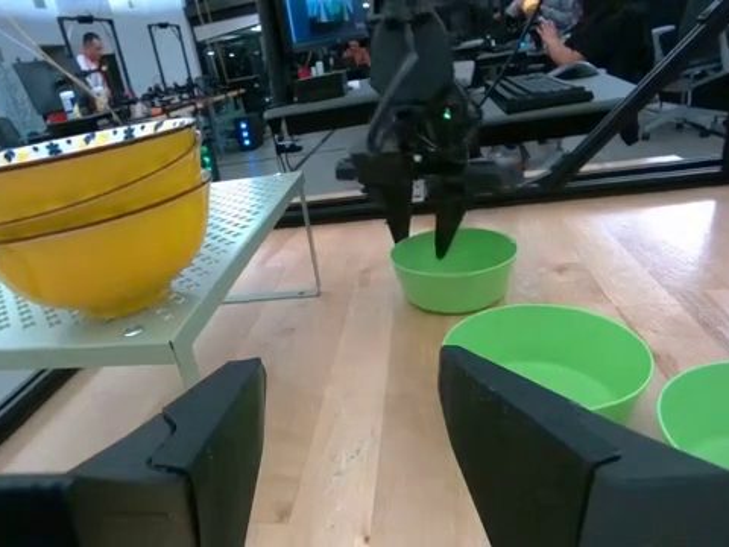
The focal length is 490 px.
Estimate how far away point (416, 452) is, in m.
0.312
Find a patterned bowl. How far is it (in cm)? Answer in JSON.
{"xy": [12, 184], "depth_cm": 18.2}
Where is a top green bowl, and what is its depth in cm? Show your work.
Position in the image: (457, 283)
Endpoints: (397, 270), (511, 270)
Size in the image = 511 - 397 = 114 px
Physical size ≈ 9.9 cm
Distance = focal length × physical size / size in the image = 490 × 9.9 / 114 = 42.6 cm
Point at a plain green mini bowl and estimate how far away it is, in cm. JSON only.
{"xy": [576, 351], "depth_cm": 34.0}
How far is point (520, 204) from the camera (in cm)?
69.1
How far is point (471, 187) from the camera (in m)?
0.423
